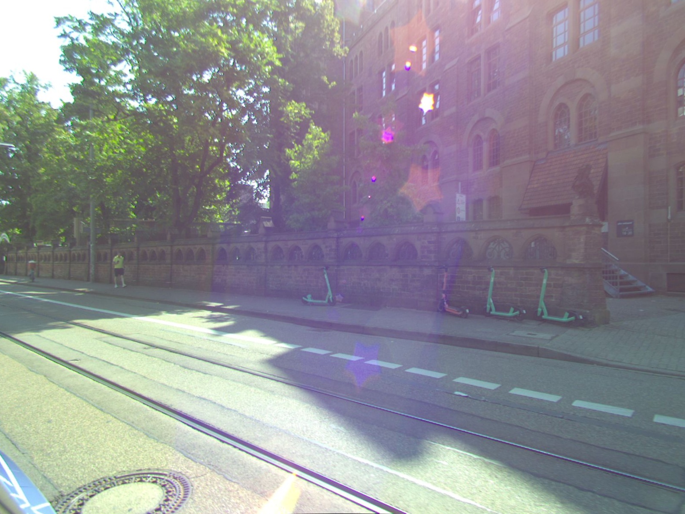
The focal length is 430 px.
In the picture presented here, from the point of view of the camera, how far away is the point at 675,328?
8.43 metres

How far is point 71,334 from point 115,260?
14.5m

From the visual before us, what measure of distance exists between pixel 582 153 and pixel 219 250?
1550 centimetres

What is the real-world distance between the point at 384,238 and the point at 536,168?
36.3 ft

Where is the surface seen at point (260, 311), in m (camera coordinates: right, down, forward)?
(-2.35, 1.51, 12.24)

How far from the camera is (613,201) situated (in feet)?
53.4

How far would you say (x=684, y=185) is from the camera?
1455 centimetres

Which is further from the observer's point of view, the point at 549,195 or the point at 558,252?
the point at 549,195

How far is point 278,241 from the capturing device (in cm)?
1517

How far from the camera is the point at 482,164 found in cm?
2306

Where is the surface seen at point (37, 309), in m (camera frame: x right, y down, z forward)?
(-9.86, 1.64, 13.89)

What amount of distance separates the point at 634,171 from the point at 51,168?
45.9 metres

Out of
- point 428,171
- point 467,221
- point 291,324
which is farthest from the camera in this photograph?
point 428,171

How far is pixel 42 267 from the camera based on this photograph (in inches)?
1308

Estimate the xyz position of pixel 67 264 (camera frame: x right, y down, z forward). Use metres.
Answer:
(-18.96, 0.47, 29.59)

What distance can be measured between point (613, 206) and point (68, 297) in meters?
23.1

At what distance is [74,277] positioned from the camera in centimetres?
2879

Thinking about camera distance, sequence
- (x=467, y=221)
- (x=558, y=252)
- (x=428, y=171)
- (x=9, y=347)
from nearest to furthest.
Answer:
1. (x=9, y=347)
2. (x=558, y=252)
3. (x=467, y=221)
4. (x=428, y=171)

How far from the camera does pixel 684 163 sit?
1459cm

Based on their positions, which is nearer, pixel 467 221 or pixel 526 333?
pixel 526 333

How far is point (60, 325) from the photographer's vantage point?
10.1 m

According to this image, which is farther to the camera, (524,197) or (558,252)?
(524,197)

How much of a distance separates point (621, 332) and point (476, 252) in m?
3.48
